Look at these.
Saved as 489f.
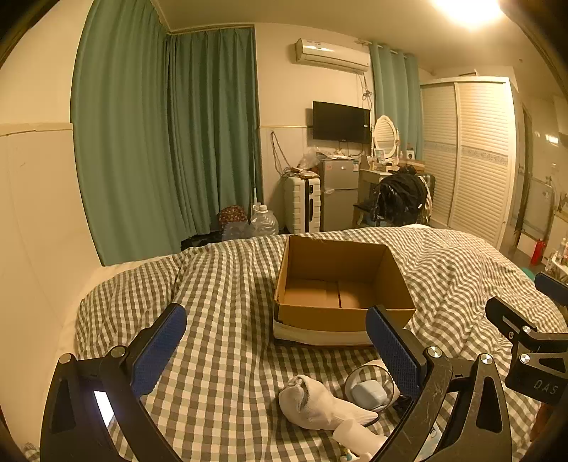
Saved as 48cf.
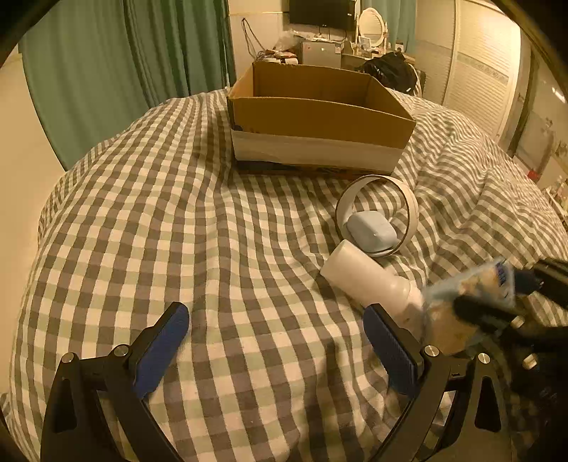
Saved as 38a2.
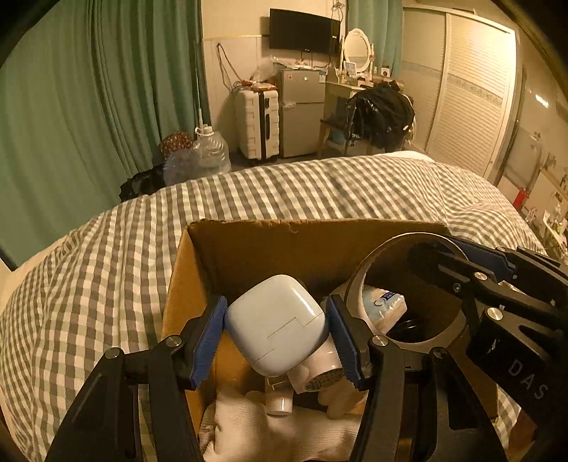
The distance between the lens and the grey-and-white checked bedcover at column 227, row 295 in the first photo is 365 mm.
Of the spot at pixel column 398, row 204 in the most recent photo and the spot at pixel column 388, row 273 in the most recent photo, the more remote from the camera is the spot at pixel column 398, row 204 in the most recent photo.
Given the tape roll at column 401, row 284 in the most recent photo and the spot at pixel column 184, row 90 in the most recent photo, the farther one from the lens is the spot at pixel column 184, row 90 in the most recent photo.
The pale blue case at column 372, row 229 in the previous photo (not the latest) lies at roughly 189 mm from the camera.
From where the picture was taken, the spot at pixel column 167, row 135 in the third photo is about 1658 mm away.
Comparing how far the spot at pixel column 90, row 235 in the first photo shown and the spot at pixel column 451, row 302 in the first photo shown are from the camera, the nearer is the spot at pixel column 451, row 302 in the first photo shown.
